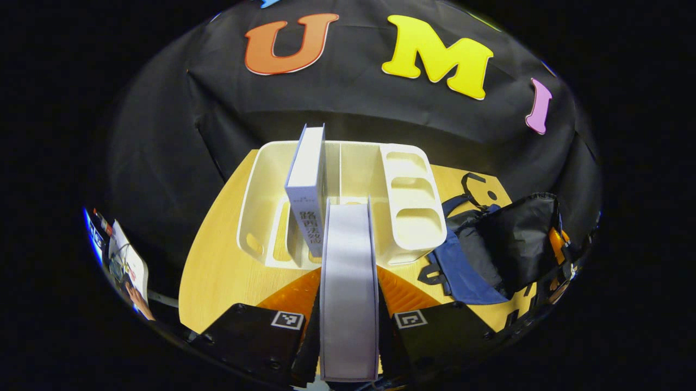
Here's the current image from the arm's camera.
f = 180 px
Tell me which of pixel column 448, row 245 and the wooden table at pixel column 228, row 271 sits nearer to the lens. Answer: The wooden table at pixel column 228, row 271 is nearer the lens.
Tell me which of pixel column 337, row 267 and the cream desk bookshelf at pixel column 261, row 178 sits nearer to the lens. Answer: Pixel column 337, row 267 is nearer the lens.
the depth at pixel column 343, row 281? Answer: It's roughly 10.6 centimetres from the lens.
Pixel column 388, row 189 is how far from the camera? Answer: Approximately 28.8 centimetres.
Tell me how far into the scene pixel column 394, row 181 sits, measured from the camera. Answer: I'd estimate 30.7 centimetres.
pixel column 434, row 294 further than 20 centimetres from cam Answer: yes
